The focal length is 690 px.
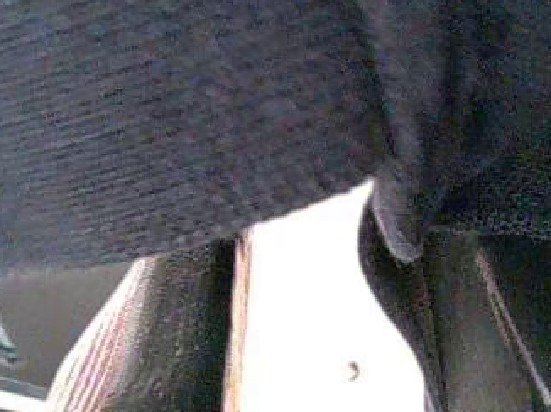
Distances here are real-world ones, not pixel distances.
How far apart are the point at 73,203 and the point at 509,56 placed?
1.69 inches

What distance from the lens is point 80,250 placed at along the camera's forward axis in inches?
2.55

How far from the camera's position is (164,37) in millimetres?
56

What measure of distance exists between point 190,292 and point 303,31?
0.028m

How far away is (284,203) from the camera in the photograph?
61 mm

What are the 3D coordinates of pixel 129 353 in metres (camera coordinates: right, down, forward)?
(-0.013, 0.013, 0.063)

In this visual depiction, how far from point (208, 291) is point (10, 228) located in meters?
0.020

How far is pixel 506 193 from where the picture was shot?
69 mm

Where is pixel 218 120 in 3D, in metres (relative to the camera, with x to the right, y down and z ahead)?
(-0.005, -0.007, 0.057)

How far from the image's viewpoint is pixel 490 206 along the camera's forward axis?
67 mm

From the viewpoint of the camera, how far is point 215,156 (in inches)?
2.30

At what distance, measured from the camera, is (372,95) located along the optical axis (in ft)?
0.196

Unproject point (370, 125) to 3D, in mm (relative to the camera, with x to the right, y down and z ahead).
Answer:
(9, -7, 61)

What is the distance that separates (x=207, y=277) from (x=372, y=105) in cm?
2.4

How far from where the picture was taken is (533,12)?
0.206ft

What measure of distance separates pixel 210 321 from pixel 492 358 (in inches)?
1.13

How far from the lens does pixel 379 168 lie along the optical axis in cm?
6.5

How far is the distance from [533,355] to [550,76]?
0.089ft
